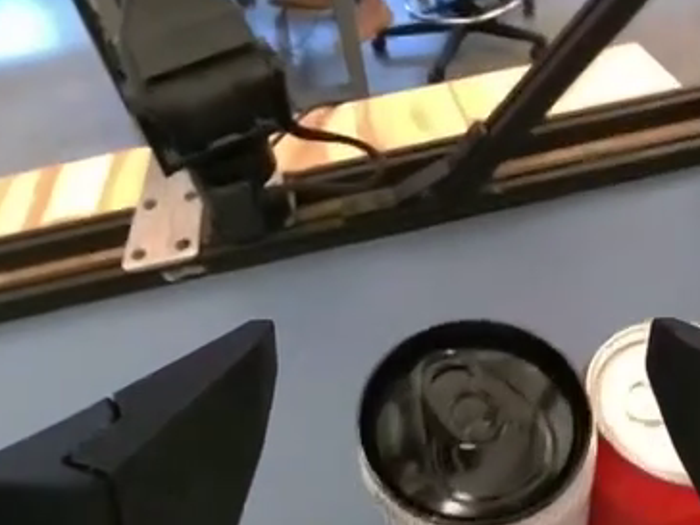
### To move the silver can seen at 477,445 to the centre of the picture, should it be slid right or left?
Left

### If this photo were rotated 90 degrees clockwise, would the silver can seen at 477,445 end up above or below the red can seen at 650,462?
Above

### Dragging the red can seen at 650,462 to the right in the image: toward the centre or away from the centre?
Away from the centre

